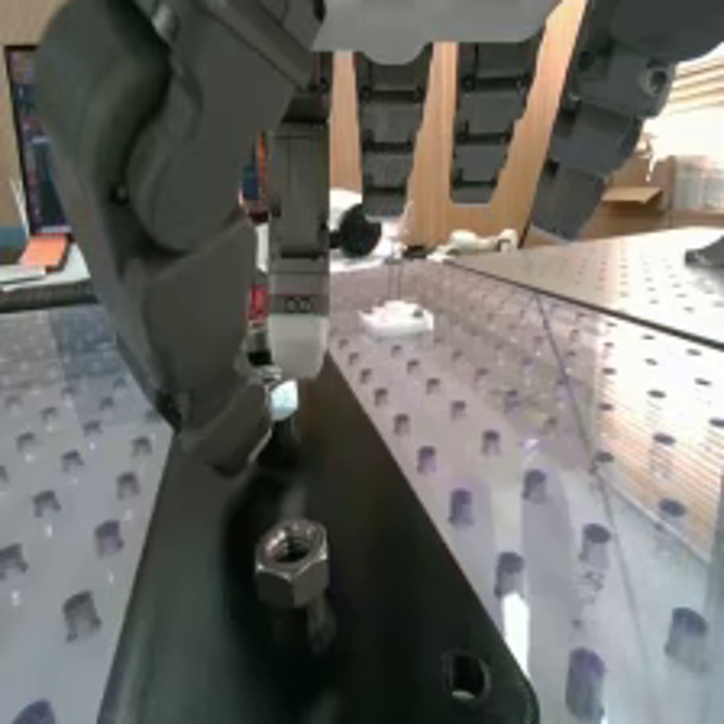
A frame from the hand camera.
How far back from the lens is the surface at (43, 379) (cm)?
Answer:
24.8
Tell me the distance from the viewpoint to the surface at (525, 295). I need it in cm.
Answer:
33.8
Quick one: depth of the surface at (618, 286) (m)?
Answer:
0.346
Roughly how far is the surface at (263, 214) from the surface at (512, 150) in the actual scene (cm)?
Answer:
235.0
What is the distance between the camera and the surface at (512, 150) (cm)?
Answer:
290.9
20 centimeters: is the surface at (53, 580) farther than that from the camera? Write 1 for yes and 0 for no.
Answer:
0
